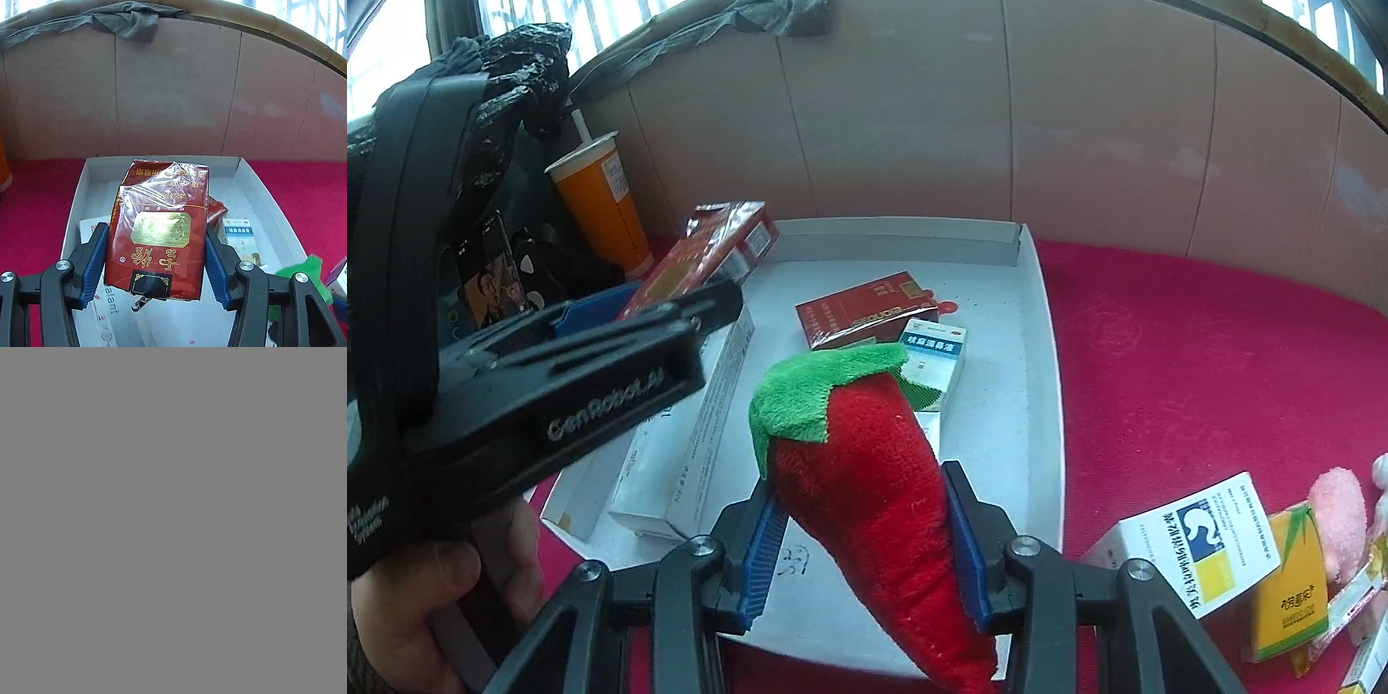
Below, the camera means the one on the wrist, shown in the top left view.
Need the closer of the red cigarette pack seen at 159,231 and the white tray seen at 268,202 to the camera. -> The red cigarette pack.
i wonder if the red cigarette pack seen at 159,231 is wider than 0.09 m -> No.
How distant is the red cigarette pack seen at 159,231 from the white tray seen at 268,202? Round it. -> 0.21 m.
